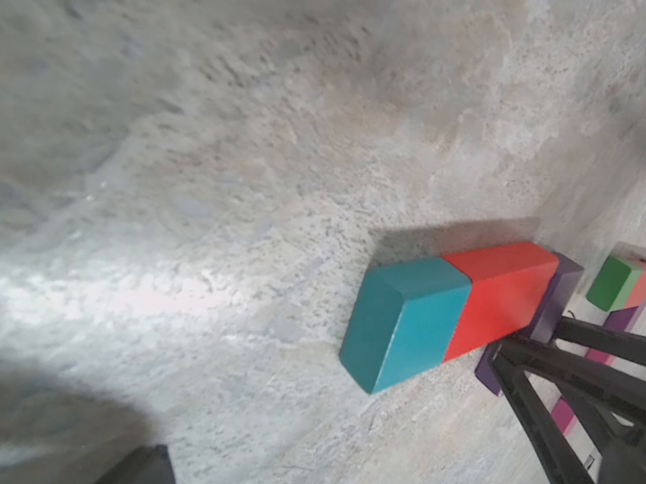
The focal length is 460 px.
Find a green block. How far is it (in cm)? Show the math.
Location: (619, 275)
Edges: (601, 308), (626, 261)
Span in the image = √((626 - 601)² + (308 - 261)²) = 53 px
Real span ≈ 3.0 cm
Depth = focal length × real span / span in the image = 460 × 3.0 / 53 = 26.0 cm
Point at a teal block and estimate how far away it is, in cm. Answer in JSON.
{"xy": [413, 295], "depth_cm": 11.4}
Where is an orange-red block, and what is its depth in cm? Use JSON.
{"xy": [509, 272], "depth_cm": 14.6}
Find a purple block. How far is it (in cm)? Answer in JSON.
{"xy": [550, 312], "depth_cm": 19.4}
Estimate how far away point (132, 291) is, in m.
0.078
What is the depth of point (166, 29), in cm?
6.4
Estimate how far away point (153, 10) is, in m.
0.062
